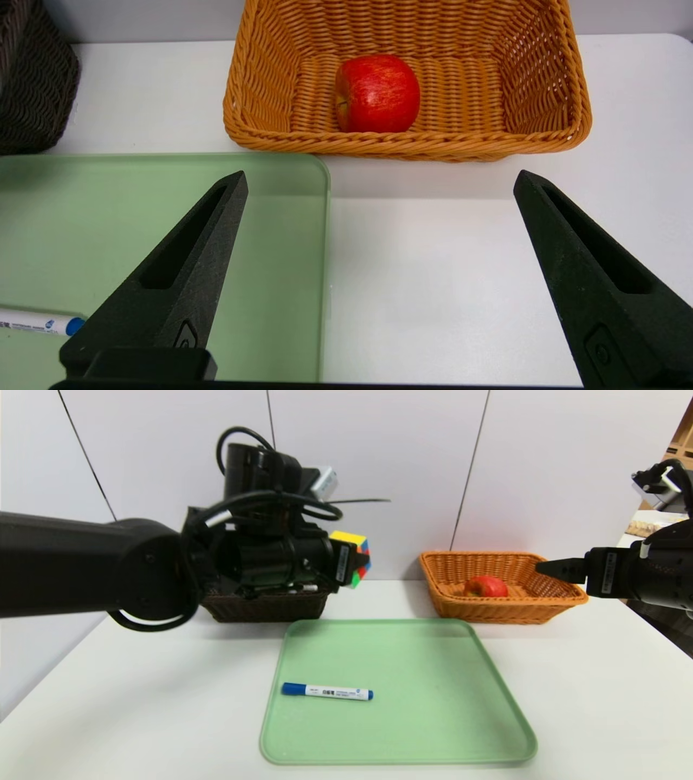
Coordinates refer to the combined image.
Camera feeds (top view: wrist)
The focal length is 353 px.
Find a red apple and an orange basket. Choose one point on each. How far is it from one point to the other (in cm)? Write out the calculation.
Red apple: at (378, 93), depth ≈ 29.1 cm
Orange basket: at (260, 91), depth ≈ 33.2 cm
Gap in the image plane ≈ 10.9 cm
Depth gap = 33.2 − 29.1 = 4.1 cm
Distance = √(gap in the image plane² + depth gap²) = √(10.9² + 4.1²) = 11.6 cm
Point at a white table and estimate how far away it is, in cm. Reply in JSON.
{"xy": [432, 282], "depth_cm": 31.8}
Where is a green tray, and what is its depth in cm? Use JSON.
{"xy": [162, 185], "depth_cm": 36.7}
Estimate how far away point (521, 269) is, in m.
0.318
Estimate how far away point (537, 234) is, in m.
0.103
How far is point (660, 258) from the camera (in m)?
0.314
